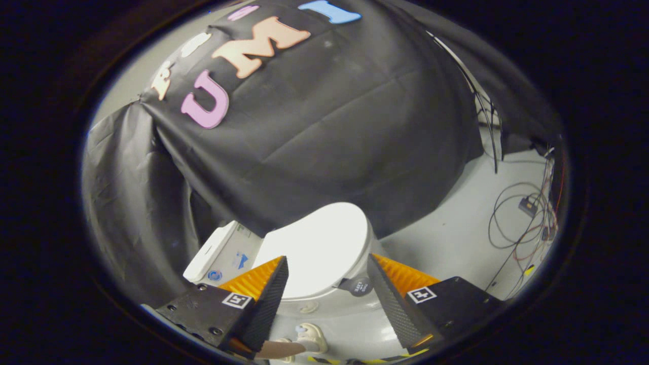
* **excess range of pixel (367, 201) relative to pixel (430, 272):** 31.7 centimetres.
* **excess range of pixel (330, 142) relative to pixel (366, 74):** 17.3 centimetres.
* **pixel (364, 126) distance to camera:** 52.2 centimetres.
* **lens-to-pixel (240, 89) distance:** 46.3 centimetres.
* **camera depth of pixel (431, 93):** 39.6 centimetres.
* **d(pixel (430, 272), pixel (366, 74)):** 79.7 centimetres.
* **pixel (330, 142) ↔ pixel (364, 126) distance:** 14.0 centimetres.
